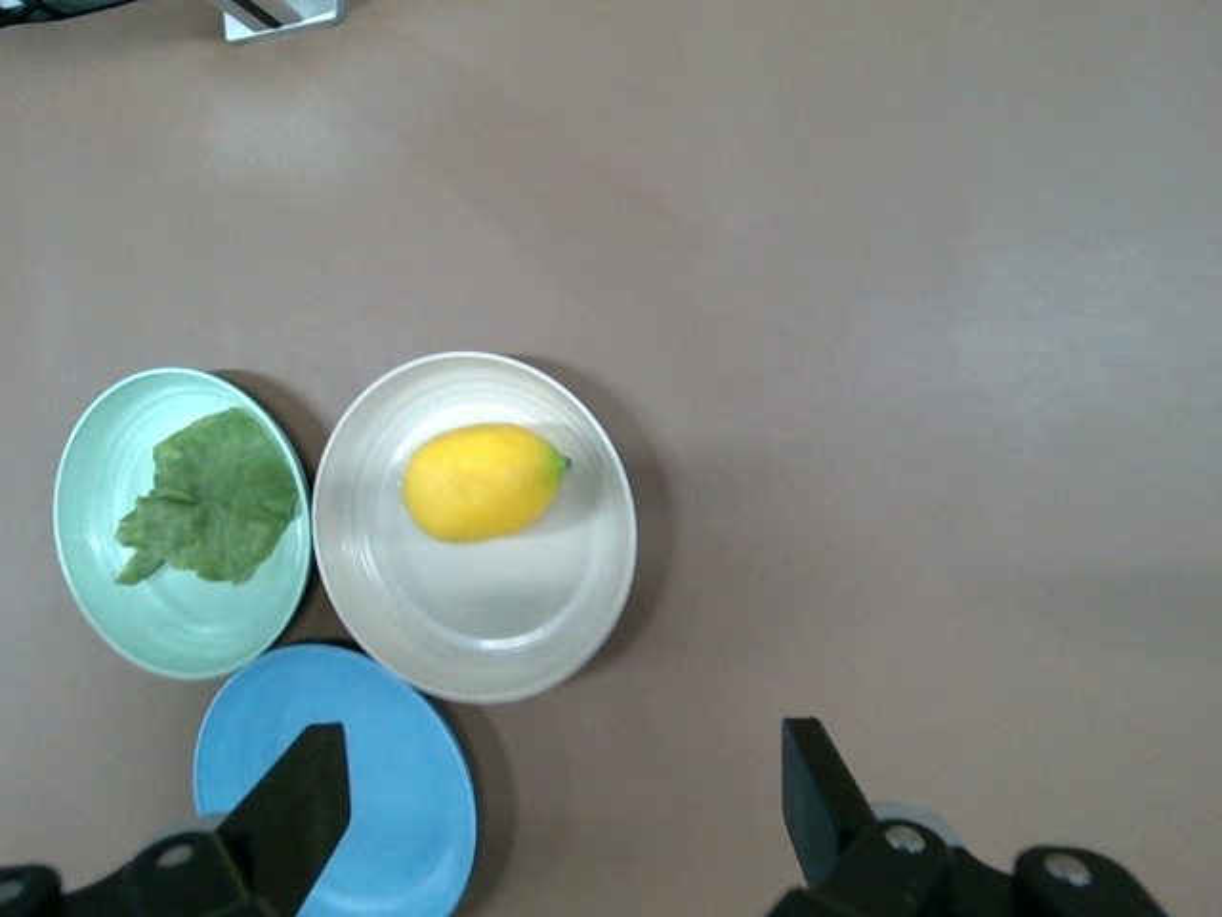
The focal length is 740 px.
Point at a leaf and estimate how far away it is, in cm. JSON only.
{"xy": [218, 507], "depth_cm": 47.4}
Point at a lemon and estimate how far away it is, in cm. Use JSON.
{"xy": [482, 482], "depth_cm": 38.4}
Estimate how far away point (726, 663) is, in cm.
41.6
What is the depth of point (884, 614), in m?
0.391
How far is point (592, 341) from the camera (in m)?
0.418
